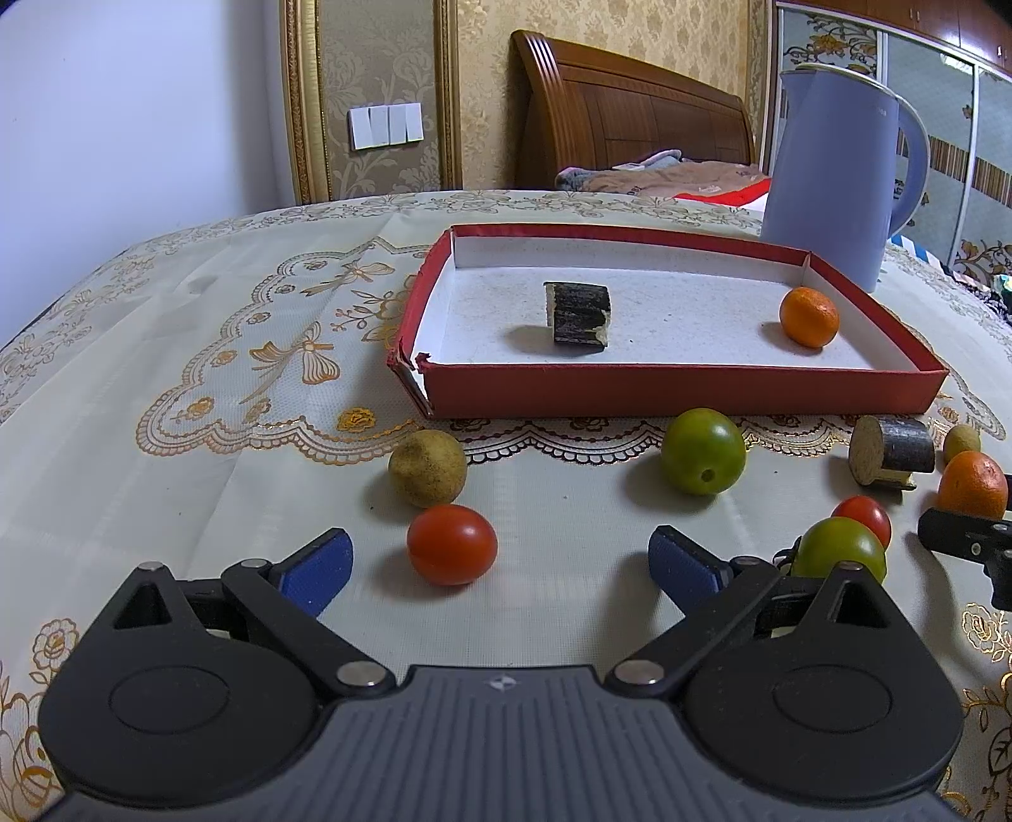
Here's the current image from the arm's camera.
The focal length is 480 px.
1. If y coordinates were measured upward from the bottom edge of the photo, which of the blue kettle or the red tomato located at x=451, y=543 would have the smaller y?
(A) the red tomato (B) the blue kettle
(A)
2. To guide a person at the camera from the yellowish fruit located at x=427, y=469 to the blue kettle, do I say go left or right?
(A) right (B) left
(A)
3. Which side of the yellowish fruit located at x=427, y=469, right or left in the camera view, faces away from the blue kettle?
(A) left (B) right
(A)
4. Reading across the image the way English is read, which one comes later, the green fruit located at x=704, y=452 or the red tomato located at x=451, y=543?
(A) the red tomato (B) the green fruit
(B)
